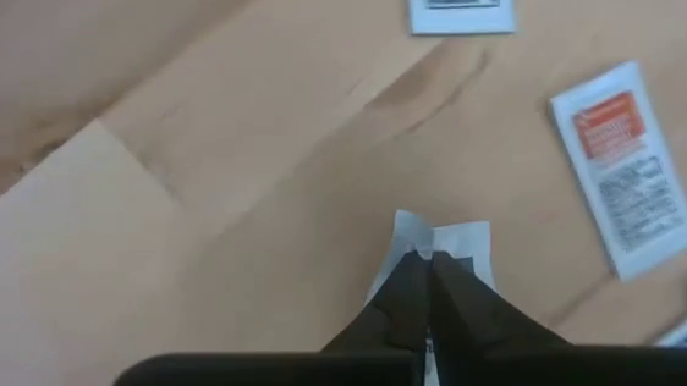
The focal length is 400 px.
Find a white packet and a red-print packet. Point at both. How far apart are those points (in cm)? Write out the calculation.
White packet: at (470, 241), depth ~ 11.9 cm
Red-print packet: at (624, 164), depth ~ 12.3 cm
Difference across the image ~ 5.5 cm
Depth difference = 12.3 - 11.9 = 0.4 cm
Straight-line distance = sqrt(difference across the image**2 + depth difference**2) = sqrt(5.5**2 + 0.4**2) = 5.5 cm
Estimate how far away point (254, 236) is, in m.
0.112
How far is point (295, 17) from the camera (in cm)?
11.0
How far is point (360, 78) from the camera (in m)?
0.113
